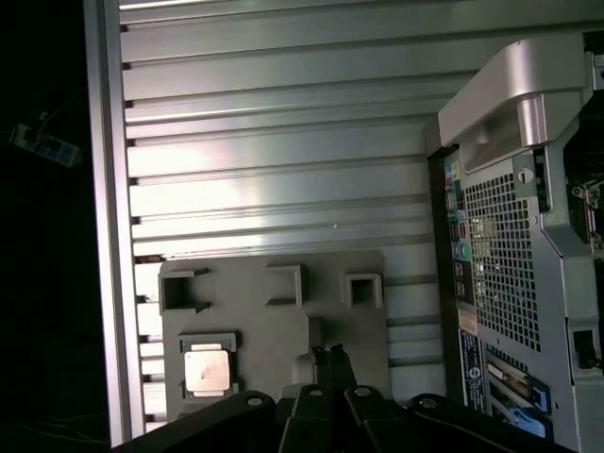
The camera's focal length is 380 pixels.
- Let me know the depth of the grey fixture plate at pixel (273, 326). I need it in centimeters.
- 36.2 cm, roughly.
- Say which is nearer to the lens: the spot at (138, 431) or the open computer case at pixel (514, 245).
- The open computer case at pixel (514, 245) is in front.
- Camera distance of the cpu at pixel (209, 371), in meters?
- Roughly 0.350 m from the viewpoint.
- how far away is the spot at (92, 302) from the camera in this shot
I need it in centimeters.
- Approximately 120.1 cm.
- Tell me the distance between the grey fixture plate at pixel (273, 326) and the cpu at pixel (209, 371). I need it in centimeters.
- Around 7.3 cm.
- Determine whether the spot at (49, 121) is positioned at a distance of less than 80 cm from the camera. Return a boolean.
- False
